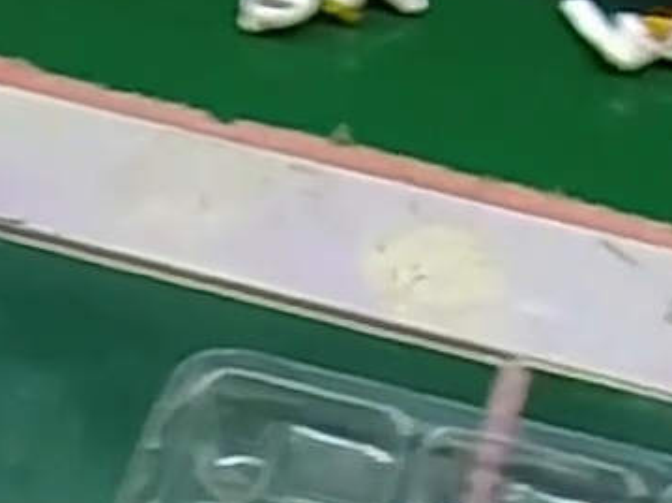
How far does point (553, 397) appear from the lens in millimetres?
317

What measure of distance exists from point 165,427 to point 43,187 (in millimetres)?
91

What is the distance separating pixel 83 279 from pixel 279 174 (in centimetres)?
5.9

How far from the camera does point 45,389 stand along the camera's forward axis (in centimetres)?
31.2

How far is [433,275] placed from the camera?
33.5cm

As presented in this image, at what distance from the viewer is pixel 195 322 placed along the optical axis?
0.318 meters

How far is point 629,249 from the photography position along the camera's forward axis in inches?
13.36

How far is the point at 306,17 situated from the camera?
38.5 centimetres

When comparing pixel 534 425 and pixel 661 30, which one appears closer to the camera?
pixel 534 425

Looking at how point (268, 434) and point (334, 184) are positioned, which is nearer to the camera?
point (268, 434)

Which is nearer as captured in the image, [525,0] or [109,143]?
[109,143]

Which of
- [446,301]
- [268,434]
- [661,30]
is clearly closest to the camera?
[268,434]

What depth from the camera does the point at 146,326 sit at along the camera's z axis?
31.7cm

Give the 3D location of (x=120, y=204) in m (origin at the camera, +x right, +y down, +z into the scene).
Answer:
(-0.054, -0.012, 0.344)

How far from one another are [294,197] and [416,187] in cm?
3.1

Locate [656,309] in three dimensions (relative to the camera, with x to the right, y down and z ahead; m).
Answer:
(0.076, 0.014, 0.330)

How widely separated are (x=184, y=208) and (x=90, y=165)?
1.06 inches

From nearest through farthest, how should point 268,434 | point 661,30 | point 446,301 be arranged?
point 268,434, point 446,301, point 661,30

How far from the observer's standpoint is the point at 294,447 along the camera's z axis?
0.966 ft

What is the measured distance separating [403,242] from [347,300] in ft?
0.069

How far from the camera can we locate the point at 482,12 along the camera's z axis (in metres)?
0.395

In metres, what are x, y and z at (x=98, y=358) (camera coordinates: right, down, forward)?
(-0.054, 0.024, 0.313)

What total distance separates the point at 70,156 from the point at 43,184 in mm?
11
